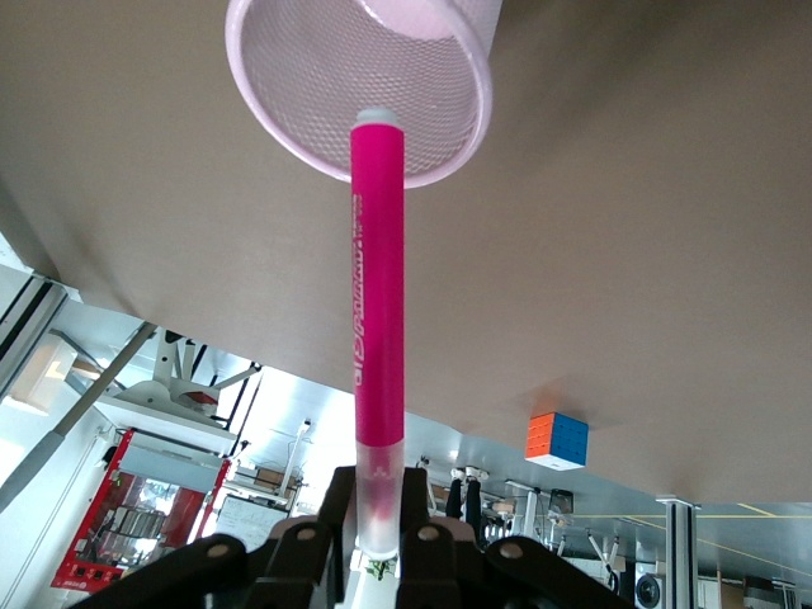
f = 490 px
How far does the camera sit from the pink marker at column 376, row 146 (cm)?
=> I'd say 12.7 cm.
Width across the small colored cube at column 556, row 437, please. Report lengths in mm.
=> I'd estimate 77 mm.
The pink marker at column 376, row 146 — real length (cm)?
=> I make the pink marker at column 376, row 146 about 12.9 cm.
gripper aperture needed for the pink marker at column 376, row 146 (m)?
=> Approximately 0.014 m.
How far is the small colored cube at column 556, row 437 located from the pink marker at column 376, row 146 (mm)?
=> ~598 mm
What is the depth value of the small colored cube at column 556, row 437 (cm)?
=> I'd say 64.9 cm.
